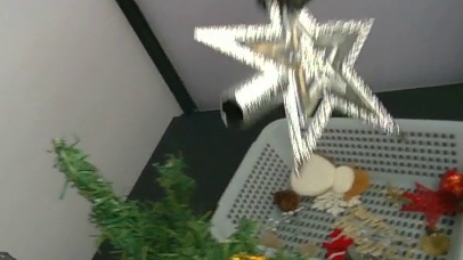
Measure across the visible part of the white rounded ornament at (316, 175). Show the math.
Real span ≈ 7.2 cm
Edge pixels: (298, 193), (330, 163)
Span in the image = √((330 − 298)² + (193 − 163)²) = 44 px
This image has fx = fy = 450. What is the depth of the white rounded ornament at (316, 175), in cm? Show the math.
Depth = focal length × real span / span in the image = 450 × 7.2 / 44 = 73.6 cm
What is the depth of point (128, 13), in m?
1.049
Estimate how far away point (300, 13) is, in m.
0.178
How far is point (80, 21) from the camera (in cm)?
94.3
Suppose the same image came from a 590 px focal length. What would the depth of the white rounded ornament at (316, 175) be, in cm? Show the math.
Depth = focal length × real span / span in the image = 590 × 7.2 / 44 = 96.5 cm
